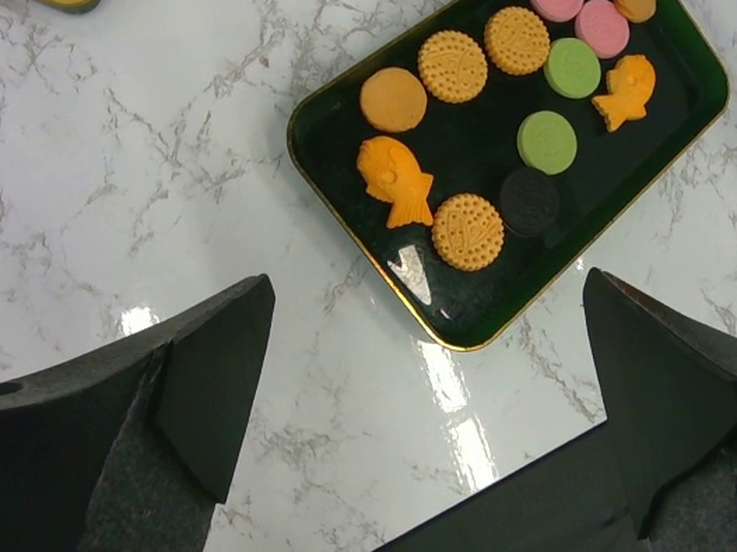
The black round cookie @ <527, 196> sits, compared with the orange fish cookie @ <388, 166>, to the right in the photo.
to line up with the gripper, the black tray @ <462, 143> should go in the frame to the left.
